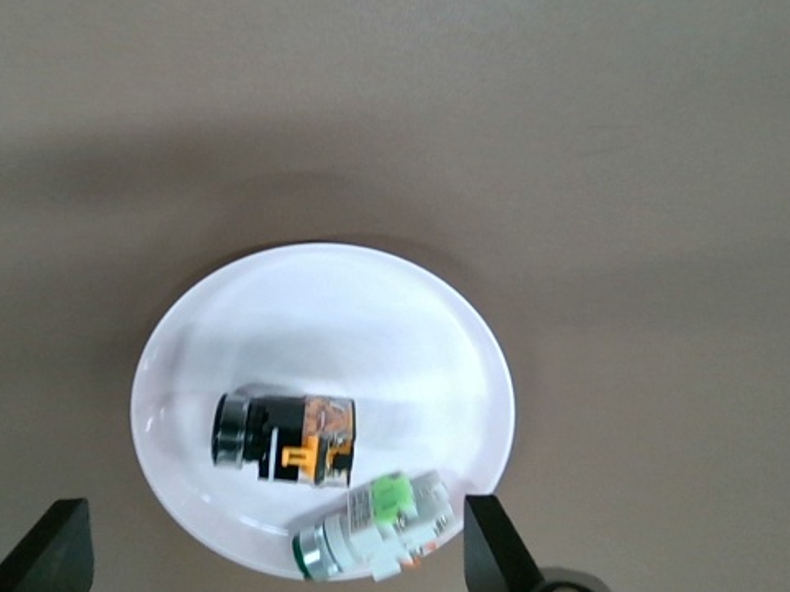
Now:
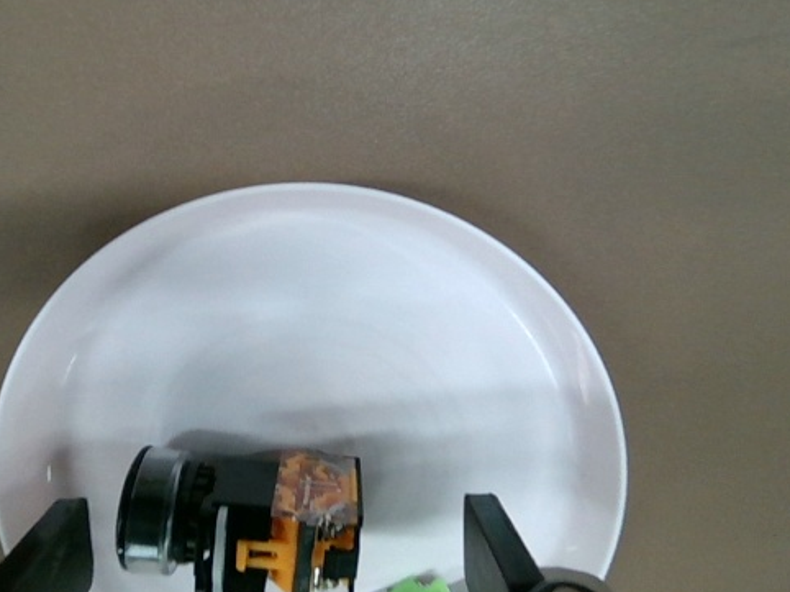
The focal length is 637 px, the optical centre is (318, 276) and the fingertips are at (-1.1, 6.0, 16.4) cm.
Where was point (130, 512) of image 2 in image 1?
[220, 431]
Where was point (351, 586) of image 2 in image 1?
[348, 474]
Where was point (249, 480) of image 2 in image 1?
[288, 414]
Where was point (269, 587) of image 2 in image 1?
[300, 475]
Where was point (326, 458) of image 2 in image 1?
[334, 401]
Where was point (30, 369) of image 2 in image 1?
[156, 346]
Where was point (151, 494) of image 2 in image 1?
[231, 421]
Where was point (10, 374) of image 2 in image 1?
[146, 350]
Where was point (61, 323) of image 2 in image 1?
[175, 319]
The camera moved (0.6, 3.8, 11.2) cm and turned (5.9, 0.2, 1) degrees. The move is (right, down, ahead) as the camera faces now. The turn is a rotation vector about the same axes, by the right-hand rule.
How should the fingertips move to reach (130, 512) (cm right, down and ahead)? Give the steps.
Match in image 1: (220, 431)
Lens distortion: small
Without the rotation = (220, 431) rotated by (-5.9, -0.2, -1) degrees = (218, 504)
Shift in x = 218 - 130 = 88 px
Pixels from centre = 218 - 318 = -100 px
Depth = (focal length × move right - pixels from centre × move ahead) / shift = (637 × 0.6 - (-100) × 11.2) / 88 = (382.2 - (-1120)) / 88 = 1502.2 / 88 = 17.1 cm
Right of the camera = (x - centre x) × depth / focal length = (130 - 318) × 17.1 / 637 = -5.0 cm
Down from the camera = (y - centre y) × depth / focal length = (512 - 276) × 17.1 / 637 = 6.3 cm
From the fingertips = (right, down, depth) - fingertips = (-5.0, 6.3, 17.1) - (-1.1, 6.0, 16.4) = (-3.9, 0.3, 0.7) cm
Between the fingers? maybe
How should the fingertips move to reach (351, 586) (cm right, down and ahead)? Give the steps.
Match in image 1: (348, 474)
Lens distortion: small
Without the rotation = (348, 474) rotated by (-5.9, -0.2, -1) degrees = (351, 548)
Shift in y = 548 - 586 = -38 px
Pixels from centre = 548 - 276 = 272 px
Depth = (focal length × move down - pixels from centre × move ahead) / shift = (637 × 3.8 - 272 × 11.2) / (-38) = (2420.6 - 3046.4) / (-38) = -625.8 / (-38) = 16.5 cm
Right of the camera = (x - centre x) × depth / focal length = (351 - 318) × 16.5 / 637 = 0.9 cm
Down from the camera = (y - centre y) × depth / focal length = (586 - 276) × 16.5 / 637 = 8.0 cm
From the fingertips = (right, down, depth) - fingertips = (0.9, 8.0, 16.5) - (-1.1, 6.0, 16.4) = (2.0, 2.0, 0.1) cm
Between the fingers? no
